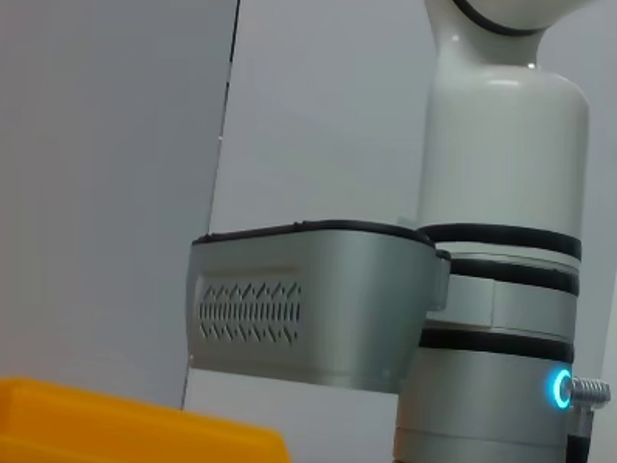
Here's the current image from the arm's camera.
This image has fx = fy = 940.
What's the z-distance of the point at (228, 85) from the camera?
96.3 cm

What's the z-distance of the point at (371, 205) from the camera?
92.6 cm

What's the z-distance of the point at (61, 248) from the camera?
73.2 cm

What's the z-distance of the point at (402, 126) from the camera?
92.7 cm

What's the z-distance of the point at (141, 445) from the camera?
55.4 cm

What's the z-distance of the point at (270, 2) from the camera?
96.0 cm

